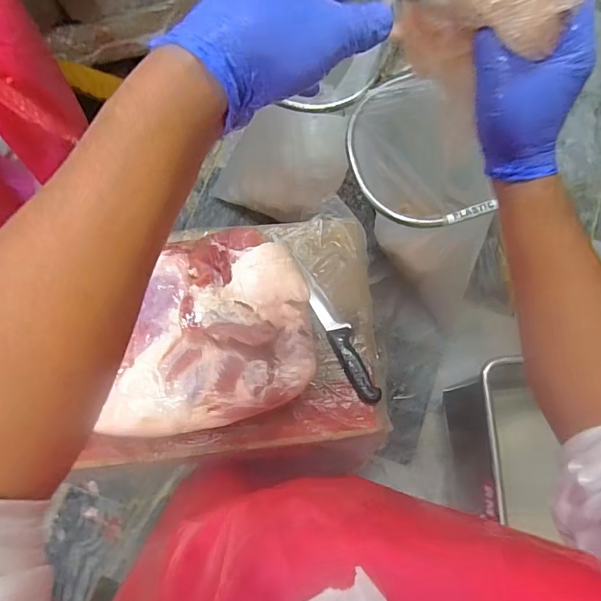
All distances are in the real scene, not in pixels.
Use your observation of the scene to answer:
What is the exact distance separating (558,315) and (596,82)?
1730 millimetres

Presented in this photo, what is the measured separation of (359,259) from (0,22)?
665 mm

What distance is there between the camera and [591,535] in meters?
0.293

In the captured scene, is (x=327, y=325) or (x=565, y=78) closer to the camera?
(x=565, y=78)

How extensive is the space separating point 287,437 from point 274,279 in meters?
0.271

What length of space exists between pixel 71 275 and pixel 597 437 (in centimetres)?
35.7

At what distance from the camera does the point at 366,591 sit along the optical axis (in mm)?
217

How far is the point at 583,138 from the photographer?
5.166ft

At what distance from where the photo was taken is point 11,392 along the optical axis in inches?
7.41

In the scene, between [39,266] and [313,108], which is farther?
[313,108]

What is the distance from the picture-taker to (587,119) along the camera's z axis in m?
1.588

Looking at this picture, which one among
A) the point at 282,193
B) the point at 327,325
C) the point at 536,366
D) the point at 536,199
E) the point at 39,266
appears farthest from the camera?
the point at 282,193

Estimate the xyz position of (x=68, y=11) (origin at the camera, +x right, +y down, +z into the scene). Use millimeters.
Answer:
(-610, -764, 1242)

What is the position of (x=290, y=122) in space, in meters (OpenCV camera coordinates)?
(-0.023, -0.437, 1.100)

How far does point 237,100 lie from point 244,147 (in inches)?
39.92

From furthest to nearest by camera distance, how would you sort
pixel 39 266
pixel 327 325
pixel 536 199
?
pixel 327 325 → pixel 536 199 → pixel 39 266

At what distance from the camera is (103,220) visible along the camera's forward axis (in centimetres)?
20.6

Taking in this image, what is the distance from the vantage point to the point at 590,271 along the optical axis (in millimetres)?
330

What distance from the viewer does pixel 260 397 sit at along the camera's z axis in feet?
1.927

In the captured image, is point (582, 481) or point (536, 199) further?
point (536, 199)

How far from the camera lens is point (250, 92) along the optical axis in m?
0.236

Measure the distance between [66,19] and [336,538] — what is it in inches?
58.22

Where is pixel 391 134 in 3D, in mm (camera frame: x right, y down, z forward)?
(187, -337, 897)
